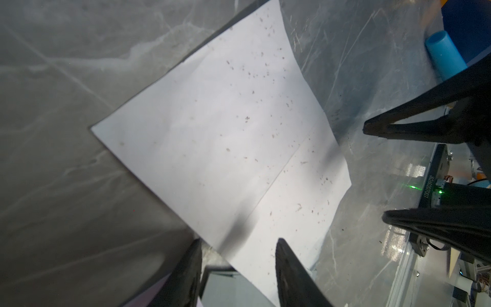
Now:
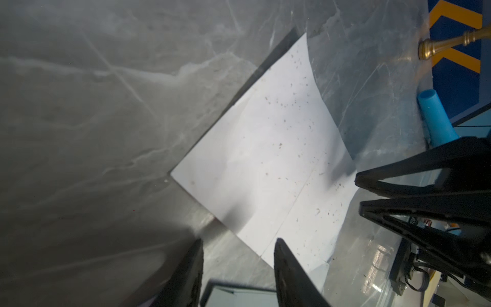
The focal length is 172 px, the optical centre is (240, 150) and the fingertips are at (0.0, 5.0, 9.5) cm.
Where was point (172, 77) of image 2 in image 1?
[123, 61]
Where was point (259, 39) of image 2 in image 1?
[220, 3]
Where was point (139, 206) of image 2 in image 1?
[112, 203]
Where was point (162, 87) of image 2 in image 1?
[113, 74]
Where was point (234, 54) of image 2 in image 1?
[193, 24]
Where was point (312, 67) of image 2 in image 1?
[290, 27]
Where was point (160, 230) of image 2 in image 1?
[140, 225]
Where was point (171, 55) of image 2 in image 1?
[117, 36]
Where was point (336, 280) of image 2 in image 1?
[348, 249]
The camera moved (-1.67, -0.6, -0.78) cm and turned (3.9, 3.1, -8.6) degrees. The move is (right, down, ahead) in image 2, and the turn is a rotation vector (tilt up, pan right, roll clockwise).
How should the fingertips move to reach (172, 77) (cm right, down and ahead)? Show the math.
Same point in image 1: (123, 61)
Lens distortion: small
Corrected for the turn = (123, 61) rotated by (-3.9, -3.1, 8.6) degrees = (128, 55)
Parallax in x = 128 − 172 = -44 px
Pixels from centre = 128 − 240 = -112 px
Depth = (focal length × move right − pixels from centre × move ahead) ÷ parallax = (172 × (-1.67) − (-112) × (-0.78)) ÷ (-44) = (-287.24 − 87.36) ÷ (-44) = -374.6 ÷ (-44) = 8.5 cm
Right of the camera ≈ -3.3 cm
Down from the camera ≈ -3.4 cm
Offset = (right, down, depth) − fingertips = (-3.3, -3.4, 8.5) − (0.0, 5.0, 9.5) = (-3.3, -8.4, -1.0) cm
If I closed now, would that point be between the fingertips? no
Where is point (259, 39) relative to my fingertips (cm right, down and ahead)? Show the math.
Same point in image 1: (220, 3)
Lens distortion: small
Corrected for the turn = (220, 3) rotated by (-3.9, -3.1, 8.6) degrees = (232, 20)
Parallax in x = 232 − 259 = -27 px
Pixels from centre = 232 − 240 = -8 px
Depth = (focal length × move right − pixels from centre × move ahead) ÷ parallax = (172 × (-1.67) − (-8) × (-0.78)) ÷ (-27) = (-287.24 − 6.24) ÷ (-27) = -293.48 ÷ (-27) = 10.9 cm
Right of the camera ≈ 1.2 cm
Down from the camera ≈ -6.6 cm
Offset = (right, down, depth) − fingertips = (1.2, -6.6, 10.9) − (0.0, 5.0, 9.5) = (1.2, -11.6, 1.4) cm
If I closed now, would that point be between the fingertips? no
